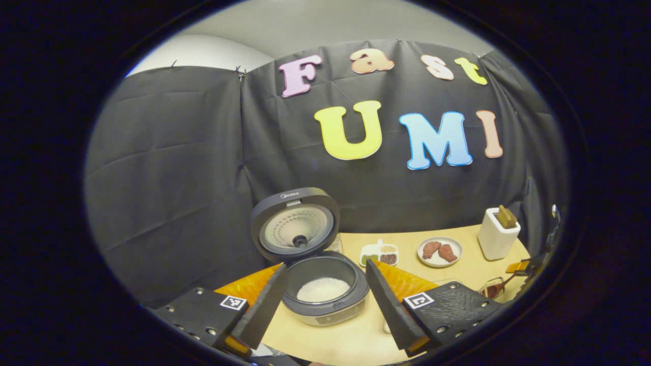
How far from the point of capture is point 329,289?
0.426 metres

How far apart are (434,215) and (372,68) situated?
39.37 inches

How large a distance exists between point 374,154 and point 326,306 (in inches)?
29.28

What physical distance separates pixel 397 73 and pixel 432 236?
1012 mm

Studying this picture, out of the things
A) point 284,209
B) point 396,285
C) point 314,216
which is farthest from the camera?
point 314,216

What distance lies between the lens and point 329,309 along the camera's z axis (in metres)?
0.269

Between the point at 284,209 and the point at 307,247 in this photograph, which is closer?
the point at 284,209

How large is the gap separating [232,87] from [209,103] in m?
0.283

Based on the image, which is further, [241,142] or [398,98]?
[241,142]

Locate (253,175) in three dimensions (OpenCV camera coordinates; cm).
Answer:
(-48.5, -9.2, 100.3)

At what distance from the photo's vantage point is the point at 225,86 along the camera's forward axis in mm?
823

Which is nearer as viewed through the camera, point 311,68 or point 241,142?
point 311,68

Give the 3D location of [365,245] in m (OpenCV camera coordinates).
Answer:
(0.198, 0.330, 0.749)

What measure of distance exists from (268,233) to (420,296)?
1.237 ft

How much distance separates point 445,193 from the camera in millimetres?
709

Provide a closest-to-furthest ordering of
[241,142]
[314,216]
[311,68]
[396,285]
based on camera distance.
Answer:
[396,285] → [314,216] → [311,68] → [241,142]

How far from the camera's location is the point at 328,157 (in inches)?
33.34

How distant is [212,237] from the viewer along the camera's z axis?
71.7 cm

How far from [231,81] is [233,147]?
68.1cm

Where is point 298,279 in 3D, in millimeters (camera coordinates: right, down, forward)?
(-87, 327, 424)

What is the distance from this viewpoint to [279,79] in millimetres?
815

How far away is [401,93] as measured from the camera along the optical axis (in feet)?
2.128

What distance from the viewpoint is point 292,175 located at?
0.931 metres
